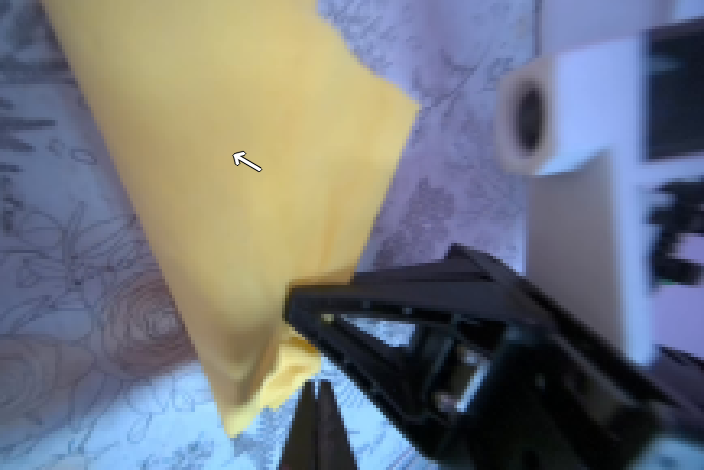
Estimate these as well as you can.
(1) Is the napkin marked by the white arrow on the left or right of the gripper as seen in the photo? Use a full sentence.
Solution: To center on the napkin marked by the white arrow, the arm must translate left.
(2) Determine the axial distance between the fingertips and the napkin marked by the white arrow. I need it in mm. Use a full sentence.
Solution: The fingertips would come level with the napkin marked by the white arrow after a forward move of 24 mm.
